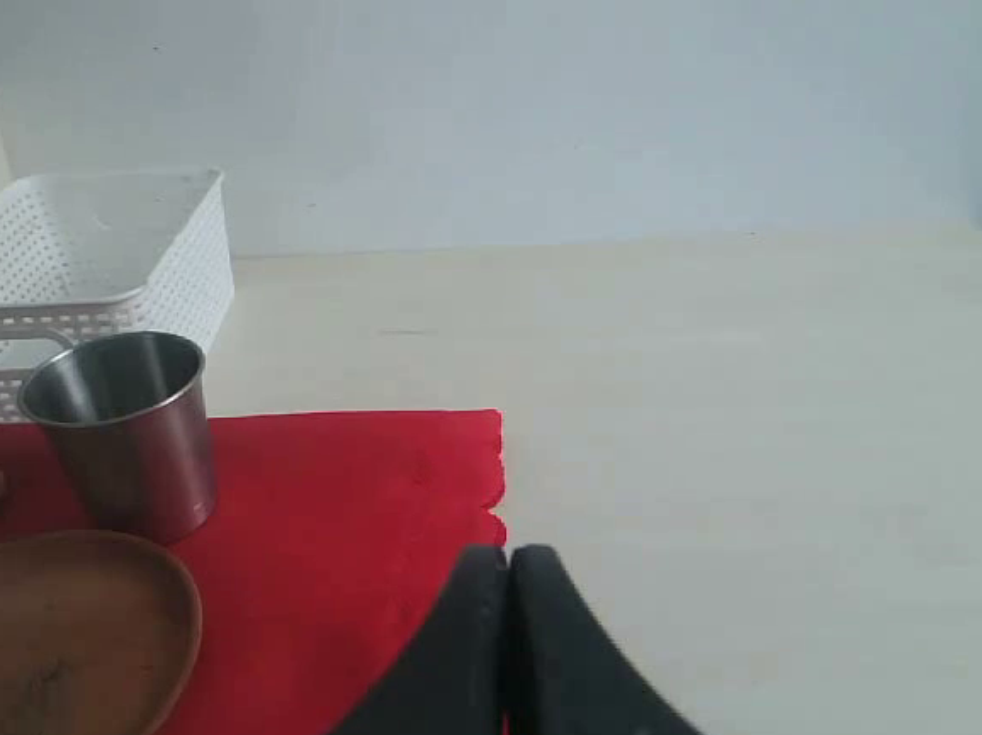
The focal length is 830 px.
Tell me how far into the scene the cup near <124, 430> sits, measured from the camera. Report lengths in cm. Tell me briefly.
Answer: Somewhere near 35.0 centimetres.
How far should you strafe to line up with the cup near <124, 430>? Report lengths in cm. Answer in a sentence.
Answer: My estimate is 15.6 centimetres to the left.
